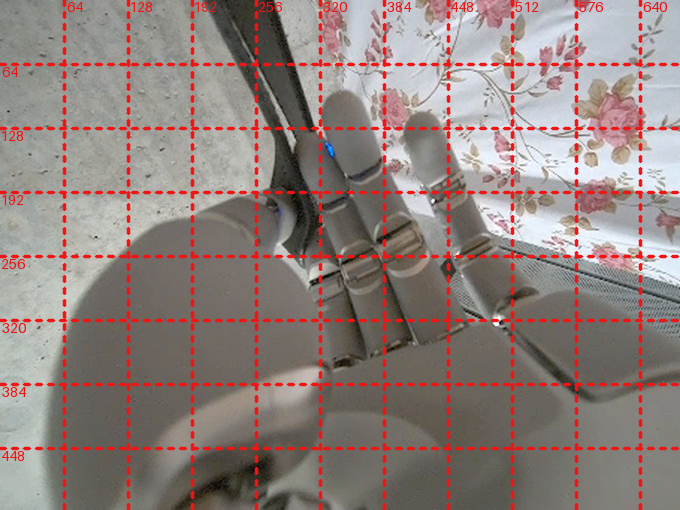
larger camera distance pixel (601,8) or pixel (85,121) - Pixel (85,121)
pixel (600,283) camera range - 130.7 centimeters
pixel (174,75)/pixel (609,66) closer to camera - Pixel (609,66)
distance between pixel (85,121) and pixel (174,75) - 17.3 centimeters
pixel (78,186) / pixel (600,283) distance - 168.5 centimeters
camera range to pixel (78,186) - 61.4 centimeters
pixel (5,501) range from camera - 66.7 centimeters
